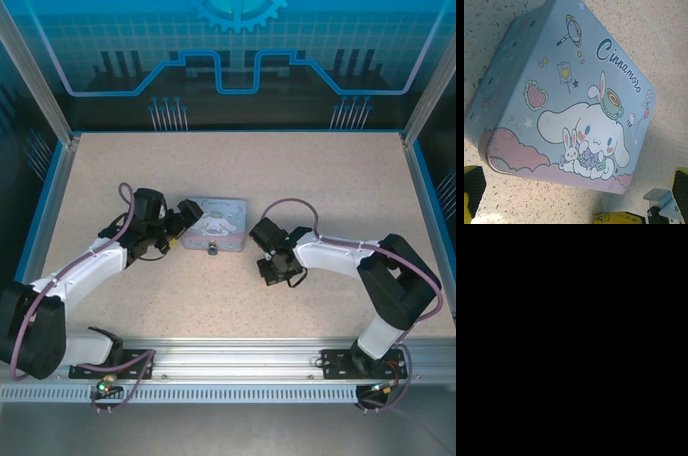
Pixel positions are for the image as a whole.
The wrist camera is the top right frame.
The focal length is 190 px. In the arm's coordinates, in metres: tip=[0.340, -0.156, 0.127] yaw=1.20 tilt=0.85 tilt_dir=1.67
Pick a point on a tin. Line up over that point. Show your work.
Tin: at (565, 101)
Where the gripper would land: (531, 154)
Gap right in the picture ≈ 0.029 m
Gap up in the picture ≈ 0.031 m
Picture right, in the arm's axes = (cos(yaw), sin(yaw)) = (cos(1.20), sin(1.20)) = (0.362, 0.932)
Picture up, in the arm's axes = (-sin(yaw), cos(yaw)) = (-0.932, 0.362)
Move = gap right · picture right + gap up · picture up = 0.029 · (0.362, 0.932) + 0.031 · (-0.932, 0.362) = (-0.018, 0.038) m
Goal = tip + move = (0.340, -0.156) + (-0.018, 0.038) = (0.322, -0.118) m
Distance to move = √((-0.018)² + 0.038²) = 0.042 m
Lined up already (within 0.02 m)? 0.042 ≥ 0.02, so no
